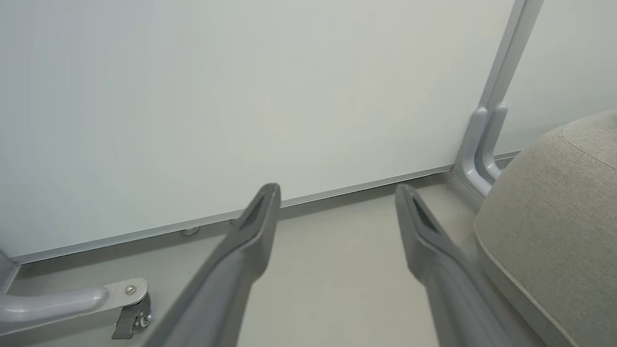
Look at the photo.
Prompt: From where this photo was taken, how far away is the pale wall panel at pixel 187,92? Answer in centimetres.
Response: approximately 42.6 centimetres

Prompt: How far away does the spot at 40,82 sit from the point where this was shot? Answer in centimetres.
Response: approximately 36.4 centimetres

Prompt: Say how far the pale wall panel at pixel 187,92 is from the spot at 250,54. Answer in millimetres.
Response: approximately 107 millimetres

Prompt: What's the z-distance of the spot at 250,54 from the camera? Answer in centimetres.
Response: approximately 42.1 centimetres

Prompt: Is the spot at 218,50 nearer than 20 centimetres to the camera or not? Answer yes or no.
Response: no

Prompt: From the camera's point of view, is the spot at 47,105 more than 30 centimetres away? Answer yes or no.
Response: yes

